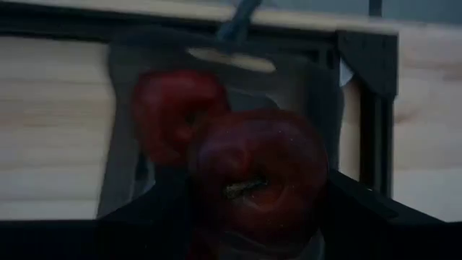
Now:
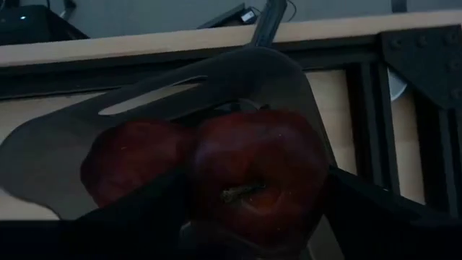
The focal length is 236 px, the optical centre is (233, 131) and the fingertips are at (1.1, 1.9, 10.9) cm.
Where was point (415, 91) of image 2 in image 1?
[360, 79]
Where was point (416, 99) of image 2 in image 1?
[361, 86]
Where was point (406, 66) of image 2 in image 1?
[354, 59]
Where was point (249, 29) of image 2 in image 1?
[228, 8]
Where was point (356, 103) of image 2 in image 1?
[312, 83]
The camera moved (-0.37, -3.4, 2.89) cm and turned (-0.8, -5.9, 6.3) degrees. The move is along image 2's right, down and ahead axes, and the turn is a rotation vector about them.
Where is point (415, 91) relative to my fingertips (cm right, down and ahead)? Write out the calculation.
In image 1: (360, 79)
Lens distortion: small
With the camera's turn undone = (360, 79) rotated by (0.8, 5.9, -6.3) degrees = (387, 56)
Disparity in y = 56 - 91 = -35 px
Pixels from centre = 56 - 131 = -75 px
Depth = (focal length × move down - pixels from centre × move ahead) / disparity = (236 × (-3.4) - (-75) × 2.89) / (-35) = (-802.4 - (-216.75)) / (-35) = -585.65 / (-35) = 16.7 cm
Right of the camera = (x - centre x) × depth / focal length = (415 - 233) × 16.7 / 236 = 12.9 cm
Down from the camera = (y - centre y) × depth / focal length = (91 - 131) × 16.7 / 236 = -2.8 cm
From the fingertips = (right, down, depth) - fingertips = (12.9, -2.8, 16.7) - (1.1, 1.9, 10.9) = (11.8, -4.7, 5.8) cm
Would the fingertips close on that exact spot? no
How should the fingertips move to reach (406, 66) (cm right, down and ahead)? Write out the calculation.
In image 1: (354, 59)
Lens distortion: small
With the camera's turn undone = (354, 59) rotated by (0.8, 5.9, -6.3) degrees = (378, 36)
Disparity in y = 36 - 66 = -30 px
Pixels from centre = 36 - 131 = -95 px
Depth = (focal length × move down - pixels from centre × move ahead) / disparity = (236 × (-3.4) - (-95) × 2.89) / (-30) = (-802.4 - (-274.55)) / (-30) = -527.85 / (-30) = 17.6 cm
Right of the camera = (x - centre x) × depth / focal length = (406 - 233) × 17.6 / 236 = 12.9 cm
Down from the camera = (y - centre y) × depth / focal length = (66 - 131) × 17.6 / 236 = -4.8 cm
From the fingertips = (right, down, depth) - fingertips = (12.9, -4.8, 17.6) - (1.1, 1.9, 10.9) = (11.8, -6.7, 6.7) cm
Would the fingertips close on that exact spot? no
